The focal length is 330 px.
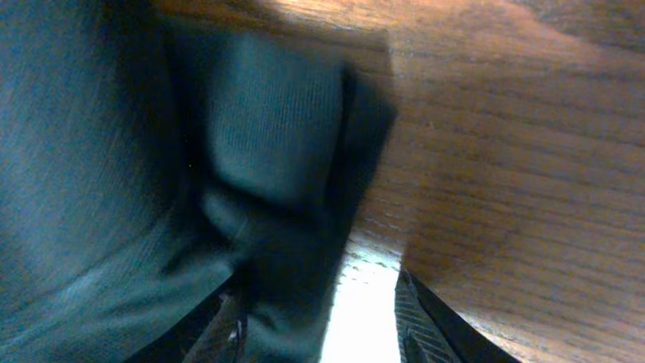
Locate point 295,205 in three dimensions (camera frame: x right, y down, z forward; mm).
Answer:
(-7, 7, 96)

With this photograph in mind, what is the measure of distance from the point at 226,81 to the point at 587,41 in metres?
0.090

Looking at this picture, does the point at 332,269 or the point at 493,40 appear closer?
the point at 493,40

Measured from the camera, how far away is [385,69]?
0.088 metres

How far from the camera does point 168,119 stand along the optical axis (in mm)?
100

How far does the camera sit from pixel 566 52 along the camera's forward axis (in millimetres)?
74

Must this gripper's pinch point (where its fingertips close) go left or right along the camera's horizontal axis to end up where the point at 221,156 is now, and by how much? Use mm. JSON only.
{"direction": "left", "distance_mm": 29}

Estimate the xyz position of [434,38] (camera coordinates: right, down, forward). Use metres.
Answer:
(0.029, -0.036, 0.082)

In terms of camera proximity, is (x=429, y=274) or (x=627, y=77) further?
(x=429, y=274)

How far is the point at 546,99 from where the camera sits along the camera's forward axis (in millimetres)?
77

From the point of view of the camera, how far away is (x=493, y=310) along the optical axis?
0.298 ft

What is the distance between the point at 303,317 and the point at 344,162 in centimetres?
5.0

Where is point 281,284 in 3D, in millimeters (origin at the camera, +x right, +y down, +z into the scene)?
(-12, 32, 100)

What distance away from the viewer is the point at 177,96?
10.0 centimetres

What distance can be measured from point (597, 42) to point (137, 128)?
118 millimetres

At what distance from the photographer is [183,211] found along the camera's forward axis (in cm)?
10.3

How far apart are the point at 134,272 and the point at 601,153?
136 millimetres

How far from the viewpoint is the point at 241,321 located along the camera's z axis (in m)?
0.088

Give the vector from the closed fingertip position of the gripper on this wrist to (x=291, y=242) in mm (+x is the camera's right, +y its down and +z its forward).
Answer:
(-8, -16, 3)

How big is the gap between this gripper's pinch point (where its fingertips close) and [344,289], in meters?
0.012

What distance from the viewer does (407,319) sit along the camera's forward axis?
0.084m

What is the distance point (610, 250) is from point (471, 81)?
5.4cm

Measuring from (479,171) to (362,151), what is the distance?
31 mm
